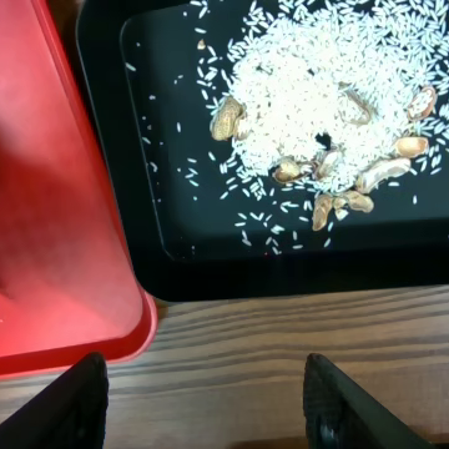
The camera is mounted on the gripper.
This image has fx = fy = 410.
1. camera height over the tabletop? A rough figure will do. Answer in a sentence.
The camera is 25 cm above the tabletop.
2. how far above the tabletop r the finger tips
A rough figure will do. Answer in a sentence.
The fingertips are 18 cm off the tabletop.
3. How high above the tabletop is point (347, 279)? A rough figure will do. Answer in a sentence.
Point (347, 279) is 2 cm above the tabletop.
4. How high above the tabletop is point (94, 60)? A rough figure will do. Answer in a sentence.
Point (94, 60) is 3 cm above the tabletop.
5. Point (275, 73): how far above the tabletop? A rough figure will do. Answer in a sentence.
Measured up from the tabletop, point (275, 73) is at 0 cm.
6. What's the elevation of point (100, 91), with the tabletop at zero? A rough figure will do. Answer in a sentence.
Measured up from the tabletop, point (100, 91) is at 3 cm.
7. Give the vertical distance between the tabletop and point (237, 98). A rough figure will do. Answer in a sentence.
Point (237, 98) is 0 cm above the tabletop.
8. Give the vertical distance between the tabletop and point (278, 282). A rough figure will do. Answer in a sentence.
Point (278, 282) is 2 cm above the tabletop.
